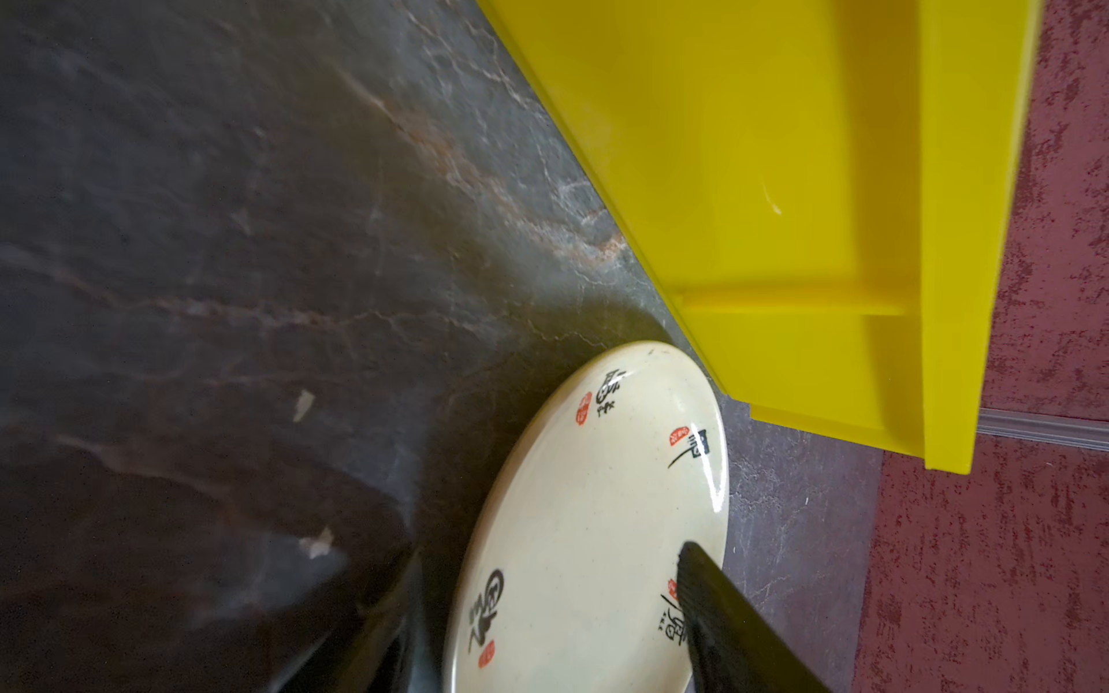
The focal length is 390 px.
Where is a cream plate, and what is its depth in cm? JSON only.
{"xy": [588, 510], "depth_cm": 14.2}
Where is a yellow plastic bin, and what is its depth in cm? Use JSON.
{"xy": [780, 179], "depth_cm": 9.9}
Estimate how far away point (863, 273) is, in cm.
10.8
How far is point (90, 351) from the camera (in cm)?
6.2
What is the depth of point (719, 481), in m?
0.19
